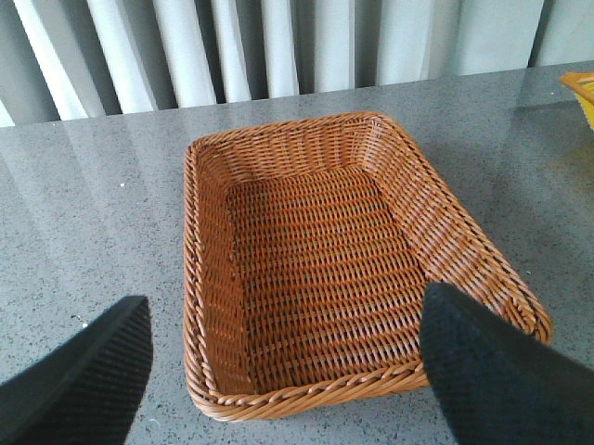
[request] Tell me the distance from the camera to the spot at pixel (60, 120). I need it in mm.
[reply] Seen from the camera, the spot at pixel (60, 120) lies at a depth of 733 mm.
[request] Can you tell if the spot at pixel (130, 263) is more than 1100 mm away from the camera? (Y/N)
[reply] N.
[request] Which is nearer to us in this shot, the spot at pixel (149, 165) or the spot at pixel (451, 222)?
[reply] Between the spot at pixel (149, 165) and the spot at pixel (451, 222), the one more in the foreground is the spot at pixel (451, 222).
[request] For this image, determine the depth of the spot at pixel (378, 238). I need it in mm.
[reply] The image puts the spot at pixel (378, 238) at a depth of 448 mm.
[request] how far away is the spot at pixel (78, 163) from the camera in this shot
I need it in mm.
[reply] Relative to the camera, the spot at pixel (78, 163) sits at a depth of 611 mm.
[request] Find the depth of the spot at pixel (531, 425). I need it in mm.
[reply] The camera depth at the spot at pixel (531, 425) is 68 mm.
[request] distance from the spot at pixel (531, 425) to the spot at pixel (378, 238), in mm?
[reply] The segment joining the spot at pixel (531, 425) and the spot at pixel (378, 238) has a length of 383 mm.
